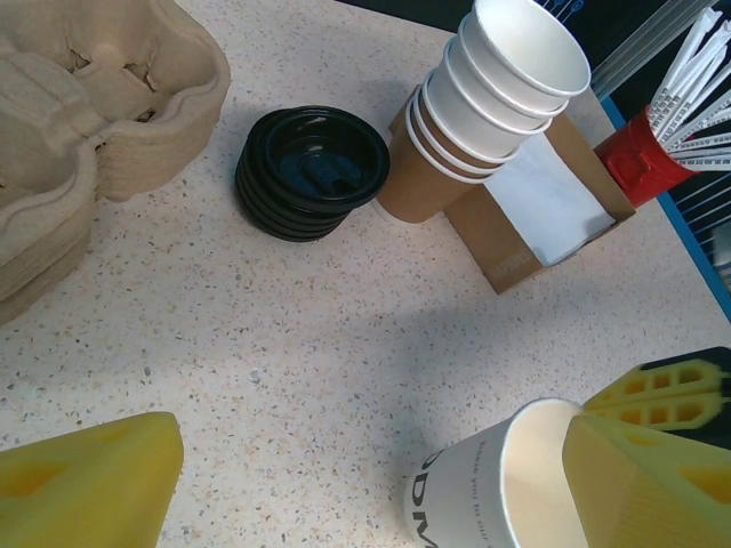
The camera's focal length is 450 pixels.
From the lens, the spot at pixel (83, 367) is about 248 millimetres away.
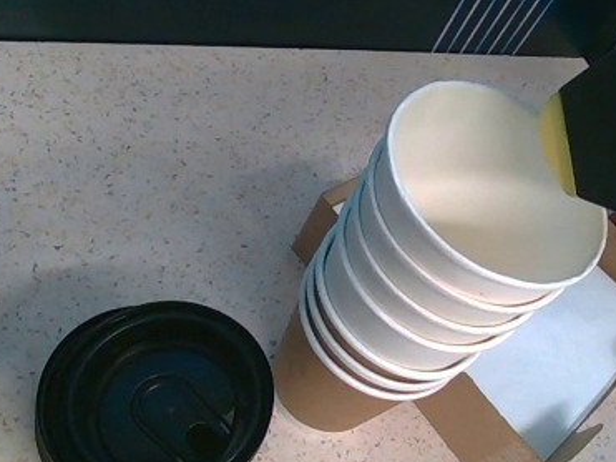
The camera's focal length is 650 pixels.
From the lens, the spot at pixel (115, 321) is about 291 millimetres away.
